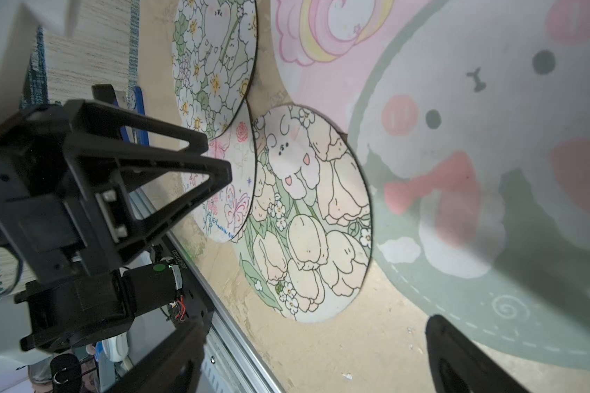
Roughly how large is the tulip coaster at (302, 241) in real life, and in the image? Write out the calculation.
Actual size: about 17.2 cm
Opposite edges: (288, 317), (325, 120)
Apparent size = sqrt((325 - 288)^2 + (317 - 120)^2) = 200 px
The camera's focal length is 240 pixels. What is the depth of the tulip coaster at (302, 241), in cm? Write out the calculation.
Depth = focal length * actual size / apparent size = 240 * 17.2 / 200 = 20.6 cm
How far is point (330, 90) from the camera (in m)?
0.173
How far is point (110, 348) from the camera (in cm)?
60.9
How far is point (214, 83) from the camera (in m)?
0.258
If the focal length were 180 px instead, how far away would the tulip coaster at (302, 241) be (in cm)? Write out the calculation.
Depth = focal length * actual size / apparent size = 180 * 17.2 / 200 = 15.5 cm
